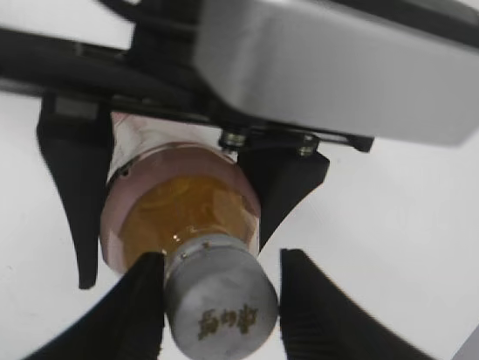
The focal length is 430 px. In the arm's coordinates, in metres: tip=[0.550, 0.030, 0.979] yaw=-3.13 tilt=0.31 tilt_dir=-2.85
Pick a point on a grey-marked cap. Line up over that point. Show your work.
Grey-marked cap: at (222, 310)
Going straight down, the gripper lands at: (223, 283)
Offset right in the image ≈ -0.006 m
Offset up in the image ≈ 0.004 m
Image right, in the arm's axes = (cos(yaw), sin(yaw)) = (cos(-3.13), sin(-3.13)) = (-1.000, -0.012)
Image up, in the arm's axes = (-sin(yaw), cos(yaw)) = (0.012, -1.000)
Move = offset right × image right + offset up × image up = -0.006 × (-1.000, -0.012) + 0.004 × (0.012, -1.000) = (0.006, -0.004) m
Goal = tip + move = (0.550, 0.030) + (0.006, -0.004) = (0.556, 0.026) m
Distance to move = √(0.006² + (-0.004)²) = 0.007 m
Lined up already (within 0.02 m)? 0.007 < 0.02, so yes
